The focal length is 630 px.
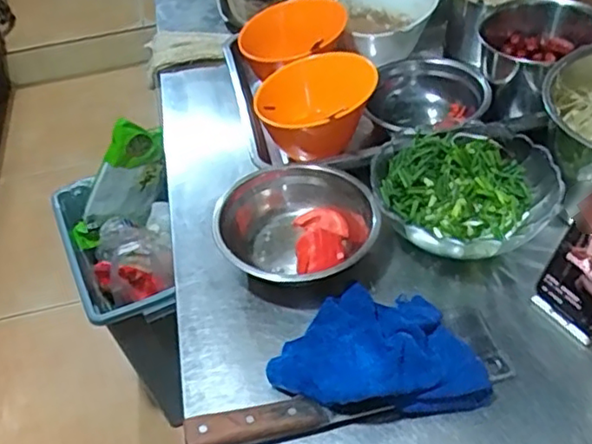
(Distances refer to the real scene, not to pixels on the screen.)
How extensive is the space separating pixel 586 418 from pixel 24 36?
2396 mm

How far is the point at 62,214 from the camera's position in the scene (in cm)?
130.1

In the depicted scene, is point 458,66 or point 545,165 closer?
point 545,165

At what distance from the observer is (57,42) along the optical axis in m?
2.440

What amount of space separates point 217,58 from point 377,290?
490 mm

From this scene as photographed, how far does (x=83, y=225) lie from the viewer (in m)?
1.272

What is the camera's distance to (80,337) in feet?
4.927

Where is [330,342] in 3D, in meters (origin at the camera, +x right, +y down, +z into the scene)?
(0.031, 0.109, 0.574)

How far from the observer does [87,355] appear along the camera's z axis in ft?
4.885

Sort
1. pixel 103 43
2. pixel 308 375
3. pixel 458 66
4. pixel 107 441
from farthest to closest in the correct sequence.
pixel 103 43, pixel 107 441, pixel 458 66, pixel 308 375

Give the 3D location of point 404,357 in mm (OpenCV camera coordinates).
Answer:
(93, 116, 540)

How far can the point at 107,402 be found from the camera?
4.824 ft

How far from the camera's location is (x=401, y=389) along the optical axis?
52.5 cm

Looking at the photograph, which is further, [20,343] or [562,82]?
[20,343]

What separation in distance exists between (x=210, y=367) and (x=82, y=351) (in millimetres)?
1005

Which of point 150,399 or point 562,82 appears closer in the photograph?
point 562,82

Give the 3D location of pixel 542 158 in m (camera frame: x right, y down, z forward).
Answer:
(0.274, -0.071, 0.698)

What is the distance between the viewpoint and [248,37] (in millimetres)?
887

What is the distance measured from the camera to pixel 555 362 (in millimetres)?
592

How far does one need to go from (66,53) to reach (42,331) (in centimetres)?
137.3

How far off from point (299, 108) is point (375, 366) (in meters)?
0.385

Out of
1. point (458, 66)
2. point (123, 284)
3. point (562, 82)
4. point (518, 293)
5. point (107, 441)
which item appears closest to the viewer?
point (518, 293)

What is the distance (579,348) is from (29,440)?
1286 mm
